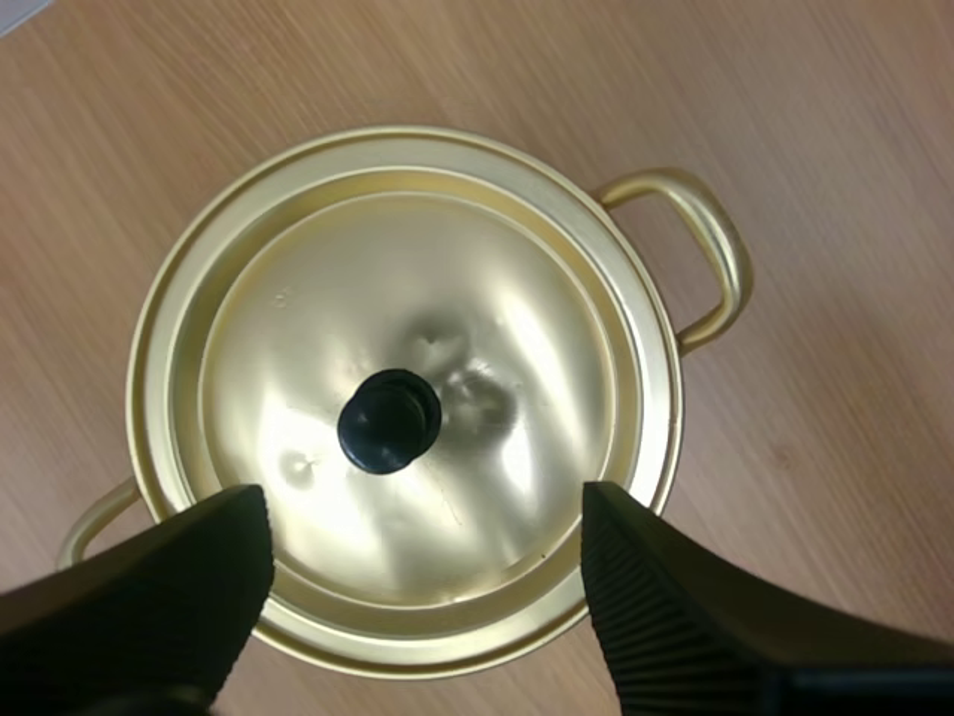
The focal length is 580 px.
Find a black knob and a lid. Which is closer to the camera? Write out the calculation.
Black knob: pixel (389, 424), depth ≈ 15.2 cm
Lid: pixel (433, 282), depth ≈ 18.1 cm
Compare the depths: 15.2 < 18.1
Answer: black knob
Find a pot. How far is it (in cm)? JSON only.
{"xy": [145, 358], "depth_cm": 18.0}
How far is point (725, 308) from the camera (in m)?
0.16
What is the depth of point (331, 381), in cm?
18.2
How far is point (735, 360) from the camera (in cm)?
24.6
